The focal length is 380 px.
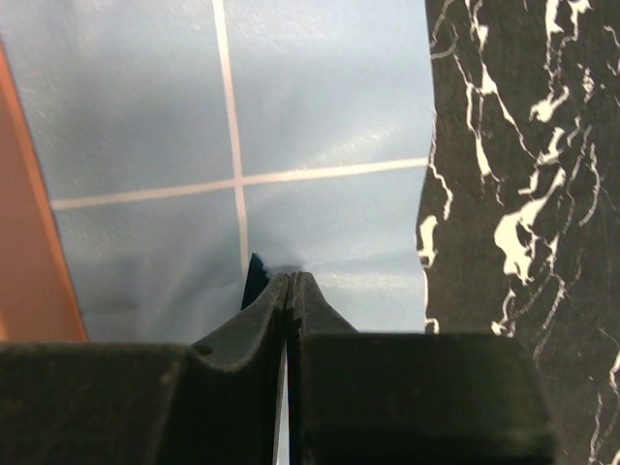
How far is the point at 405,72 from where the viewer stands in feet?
0.485

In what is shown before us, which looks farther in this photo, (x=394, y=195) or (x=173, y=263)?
(x=394, y=195)

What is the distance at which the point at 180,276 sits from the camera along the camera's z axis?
0.139m

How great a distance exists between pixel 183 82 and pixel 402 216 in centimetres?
9.8

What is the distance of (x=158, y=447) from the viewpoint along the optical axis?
0.028 m

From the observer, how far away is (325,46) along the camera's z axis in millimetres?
137

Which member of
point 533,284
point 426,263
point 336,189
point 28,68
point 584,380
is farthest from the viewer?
point 584,380

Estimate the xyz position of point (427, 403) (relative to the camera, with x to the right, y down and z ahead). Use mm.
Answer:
(9, 14, 31)

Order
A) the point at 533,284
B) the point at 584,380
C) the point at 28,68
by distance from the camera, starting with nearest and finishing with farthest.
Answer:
1. the point at 28,68
2. the point at 533,284
3. the point at 584,380

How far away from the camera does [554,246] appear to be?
0.191 m

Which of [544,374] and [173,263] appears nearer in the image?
[173,263]

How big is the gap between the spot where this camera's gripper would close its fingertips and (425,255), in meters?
0.063

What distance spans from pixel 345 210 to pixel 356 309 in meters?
0.044

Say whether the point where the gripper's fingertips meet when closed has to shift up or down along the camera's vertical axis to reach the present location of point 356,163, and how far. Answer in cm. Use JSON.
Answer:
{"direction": "up", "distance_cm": 4.5}

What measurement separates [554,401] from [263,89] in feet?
0.758

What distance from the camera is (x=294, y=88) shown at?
0.137 metres

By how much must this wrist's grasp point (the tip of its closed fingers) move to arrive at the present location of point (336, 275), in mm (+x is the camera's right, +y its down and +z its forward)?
(19, 0, 9)

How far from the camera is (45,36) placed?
0.369ft

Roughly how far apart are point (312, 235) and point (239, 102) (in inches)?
2.21

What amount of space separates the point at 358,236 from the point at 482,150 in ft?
0.223

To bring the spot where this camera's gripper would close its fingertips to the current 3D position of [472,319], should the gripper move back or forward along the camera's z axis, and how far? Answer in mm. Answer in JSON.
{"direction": "forward", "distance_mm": 36}

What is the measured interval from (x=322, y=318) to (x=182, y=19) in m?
0.104

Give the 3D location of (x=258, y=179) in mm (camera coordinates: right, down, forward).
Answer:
(-19, -21, 140)

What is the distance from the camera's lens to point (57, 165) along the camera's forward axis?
0.396 feet

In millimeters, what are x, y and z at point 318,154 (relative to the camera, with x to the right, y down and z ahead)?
(3, -31, 145)

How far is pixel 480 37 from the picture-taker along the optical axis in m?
0.154

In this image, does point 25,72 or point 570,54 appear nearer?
point 25,72
